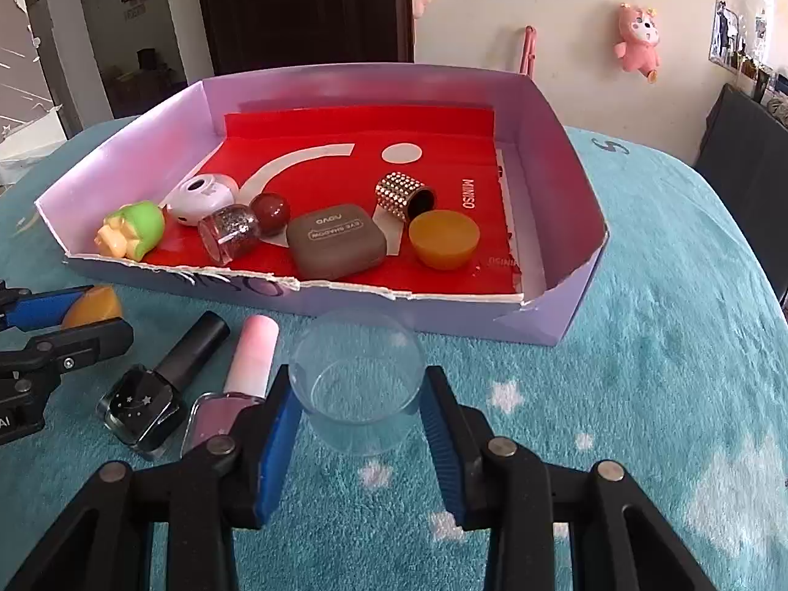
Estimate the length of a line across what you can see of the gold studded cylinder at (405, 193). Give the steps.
Real span ≈ 2.4 cm
Endpoints: (393, 214), (415, 179)
Span in pixels = sqrt((415 - 393)^2 + (214 - 179)^2) = 41 px
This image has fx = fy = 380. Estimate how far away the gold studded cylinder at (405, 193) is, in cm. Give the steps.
Distance = focal length * real span / span in pixels = 380 * 2.4 / 41 = 22.2 cm
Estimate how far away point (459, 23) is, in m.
0.940
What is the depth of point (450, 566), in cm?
9.8
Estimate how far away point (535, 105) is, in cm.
22.4
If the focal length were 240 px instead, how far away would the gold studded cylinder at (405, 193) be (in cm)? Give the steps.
Distance = focal length * real span / span in pixels = 240 * 2.4 / 41 = 14.0 cm
